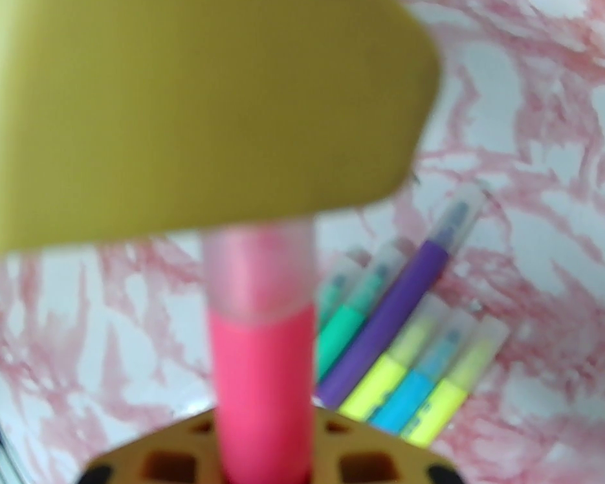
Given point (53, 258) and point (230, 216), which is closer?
point (230, 216)

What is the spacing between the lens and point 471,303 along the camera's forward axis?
0.198 m

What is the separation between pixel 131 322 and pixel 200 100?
26.1cm

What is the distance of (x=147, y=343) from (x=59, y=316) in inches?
3.62

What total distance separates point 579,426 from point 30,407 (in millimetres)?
368

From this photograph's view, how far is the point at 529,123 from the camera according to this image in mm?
209

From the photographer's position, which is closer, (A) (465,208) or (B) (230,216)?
(B) (230,216)

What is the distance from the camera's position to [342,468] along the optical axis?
0.235 ft

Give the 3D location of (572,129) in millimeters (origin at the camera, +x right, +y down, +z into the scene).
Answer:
(153, -59, 199)

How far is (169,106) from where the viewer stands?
25 mm

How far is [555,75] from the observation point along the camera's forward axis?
8.22 inches

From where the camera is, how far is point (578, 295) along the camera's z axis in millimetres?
178

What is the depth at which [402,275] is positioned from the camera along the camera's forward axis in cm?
20.2

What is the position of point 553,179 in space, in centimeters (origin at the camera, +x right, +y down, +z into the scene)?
(13.4, -3.1, 19.7)

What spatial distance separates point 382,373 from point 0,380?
1.049ft

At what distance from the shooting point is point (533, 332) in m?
0.183

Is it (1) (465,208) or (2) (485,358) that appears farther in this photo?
(1) (465,208)

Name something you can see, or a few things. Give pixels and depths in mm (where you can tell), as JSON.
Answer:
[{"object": "pink pen", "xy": [263, 369], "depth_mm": 56}, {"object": "clear cap", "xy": [259, 272]}]
